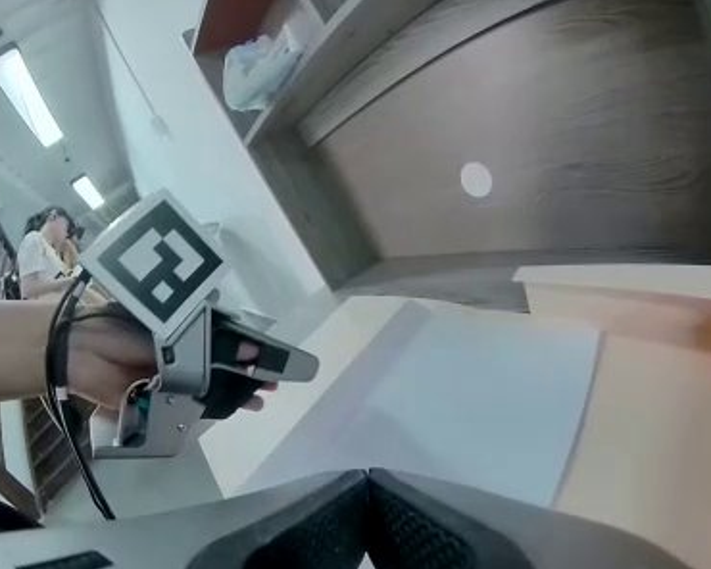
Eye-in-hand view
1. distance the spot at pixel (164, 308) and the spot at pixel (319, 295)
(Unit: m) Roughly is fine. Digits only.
0.50
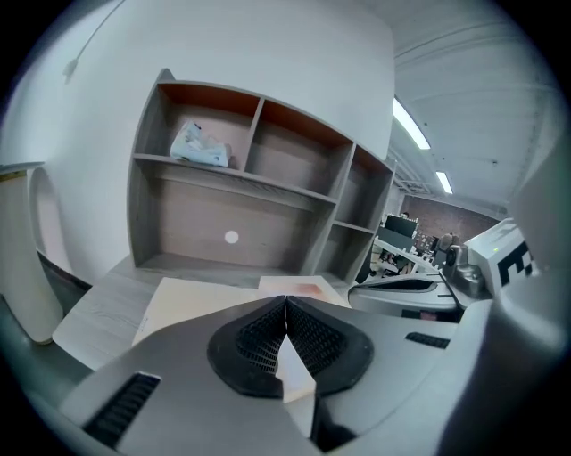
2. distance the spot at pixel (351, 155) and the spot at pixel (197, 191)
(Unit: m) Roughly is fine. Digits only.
0.53
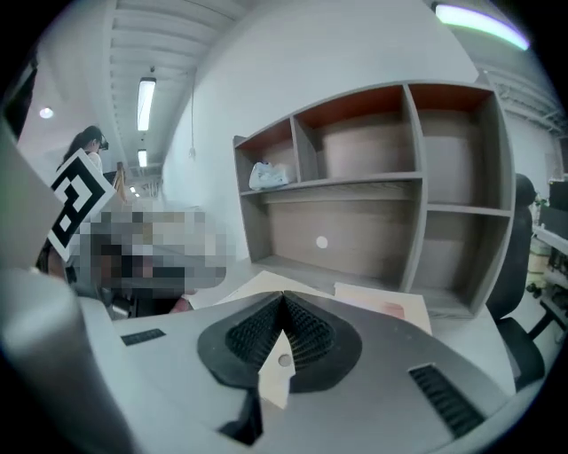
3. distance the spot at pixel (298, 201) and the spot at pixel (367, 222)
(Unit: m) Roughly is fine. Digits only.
0.27
